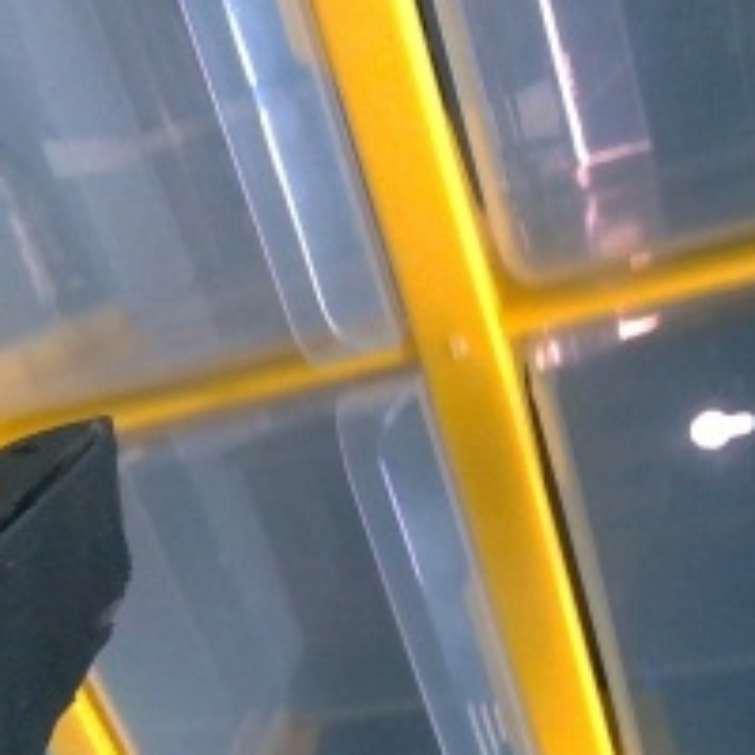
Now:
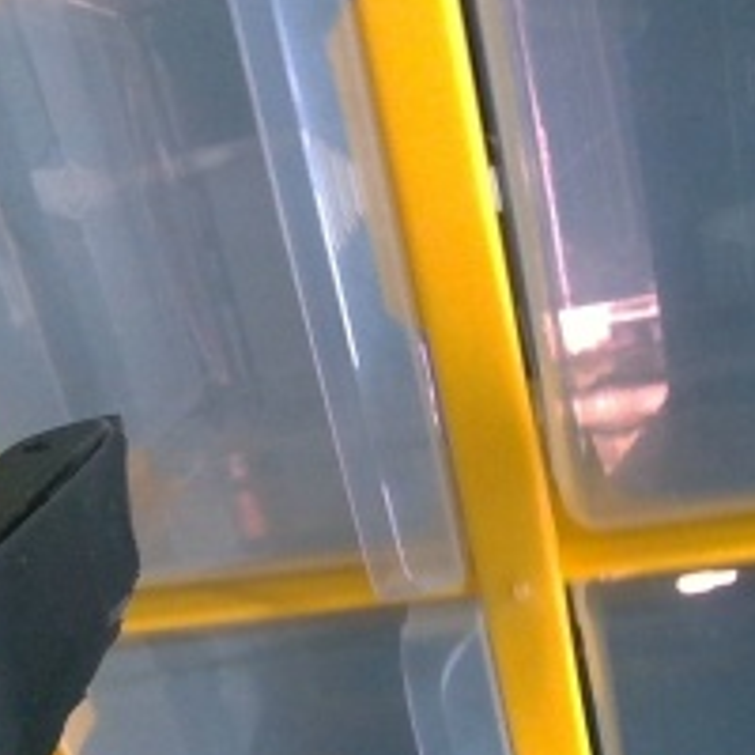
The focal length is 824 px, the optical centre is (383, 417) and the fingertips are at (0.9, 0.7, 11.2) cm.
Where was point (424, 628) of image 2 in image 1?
[365, 403]
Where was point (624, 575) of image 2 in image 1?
[572, 325]
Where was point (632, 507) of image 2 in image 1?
[577, 257]
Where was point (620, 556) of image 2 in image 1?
[568, 307]
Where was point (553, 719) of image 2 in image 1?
[508, 487]
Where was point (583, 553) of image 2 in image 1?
[526, 308]
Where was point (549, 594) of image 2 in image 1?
[490, 350]
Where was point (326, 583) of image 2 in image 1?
[266, 369]
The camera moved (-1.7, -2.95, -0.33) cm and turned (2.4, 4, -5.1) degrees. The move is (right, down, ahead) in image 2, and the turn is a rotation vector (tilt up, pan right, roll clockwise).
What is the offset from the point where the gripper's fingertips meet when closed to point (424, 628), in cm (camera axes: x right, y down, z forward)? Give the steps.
Match in image 1: (365, 403)
Lens distortion: small
With the camera's turn undone = (365, 403) rotated by (-2.4, -4, 5.1) degrees = (307, 433)
Disparity in y = 433 − 628 = -195 px
Pixels from centre = 433 − 417 = 16 px
Depth = (focal length × move down − pixels from centre × move ahead) / disparity = (824 × (-2.95) − 16 × (-0.33)) / (-195) = (-2430.8 − (-5.28)) / (-195) = -2425.52 / (-195) = 12.4 cm
Right of the camera = (x − centre x) × depth / focal length = (424 − 383) × 12.4 / 824 = 0.6 cm
Down from the camera = (y − centre y) × depth / focal length = (628 − 417) × 12.4 / 824 = 3.2 cm
Offset = (right, down, depth) − fingertips = (0.6, 3.2, 12.4) − (0.9, 0.7, 11.2) = (-0.3, 2.5, 1.2) cm
Would the fingertips close on that exact spot? no
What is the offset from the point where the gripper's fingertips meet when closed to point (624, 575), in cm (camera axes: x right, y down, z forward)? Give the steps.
Match in image 1: (572, 325)
Lens distortion: small
With the camera's turn undone = (572, 325) rotated by (-2.4, -4, 5.1) degrees = (518, 375)
Disparity in y = 375 − 575 = -200 px
Pixels from centre = 375 − 417 = -42 px
Depth = (focal length × move down − pixels from centre × move ahead) / disparity = (824 × (-2.95) − (-42) × (-0.33)) / (-200) = (-2430.8 − 13.86) / (-200) = -2444.66 / (-200) = 12.2 cm
Right of the camera = (x − centre x) × depth / focal length = (624 − 383) × 12.2 / 824 = 3.6 cm
Down from the camera = (y − centre y) × depth / focal length = (575 − 417) × 12.2 / 824 = 2.3 cm
Offset = (right, down, depth) − fingertips = (3.6, 2.3, 12.2) − (0.9, 0.7, 11.2) = (2.7, 1.6, 1.0) cm
Would the fingertips close on that exact spot? no
